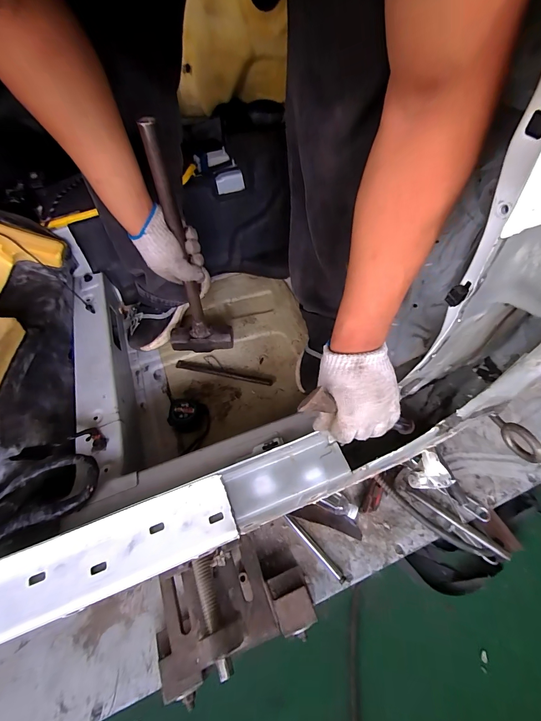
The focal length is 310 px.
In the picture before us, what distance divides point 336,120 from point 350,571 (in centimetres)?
88.7

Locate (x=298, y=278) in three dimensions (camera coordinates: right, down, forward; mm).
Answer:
(54, -157, 603)

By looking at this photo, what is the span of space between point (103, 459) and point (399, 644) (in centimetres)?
126.6

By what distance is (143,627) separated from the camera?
27.91 inches

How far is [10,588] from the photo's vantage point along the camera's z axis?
387mm

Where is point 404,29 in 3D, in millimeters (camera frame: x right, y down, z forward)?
(90, -223, 210)

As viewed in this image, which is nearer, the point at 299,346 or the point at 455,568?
the point at 299,346

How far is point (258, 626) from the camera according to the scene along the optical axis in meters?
0.517

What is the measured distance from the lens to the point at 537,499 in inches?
49.47

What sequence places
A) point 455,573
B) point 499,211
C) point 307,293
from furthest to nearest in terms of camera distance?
point 455,573
point 307,293
point 499,211

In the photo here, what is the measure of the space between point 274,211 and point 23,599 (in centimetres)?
84.7

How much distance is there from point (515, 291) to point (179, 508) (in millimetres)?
472

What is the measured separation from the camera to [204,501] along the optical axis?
1.399ft

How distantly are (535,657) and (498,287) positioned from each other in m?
1.488

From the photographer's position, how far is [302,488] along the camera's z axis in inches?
17.80

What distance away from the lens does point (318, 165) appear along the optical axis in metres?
0.408

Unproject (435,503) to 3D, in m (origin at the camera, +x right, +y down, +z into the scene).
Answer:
(0.444, 0.383, 0.839)

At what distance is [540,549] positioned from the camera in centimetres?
119.5

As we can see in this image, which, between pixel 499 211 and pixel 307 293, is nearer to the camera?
pixel 499 211

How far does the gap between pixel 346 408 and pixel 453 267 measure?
46.9 cm

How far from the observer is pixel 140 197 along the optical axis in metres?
0.447

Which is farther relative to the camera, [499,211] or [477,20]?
[499,211]

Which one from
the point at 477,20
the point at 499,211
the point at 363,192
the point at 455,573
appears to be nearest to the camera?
the point at 477,20
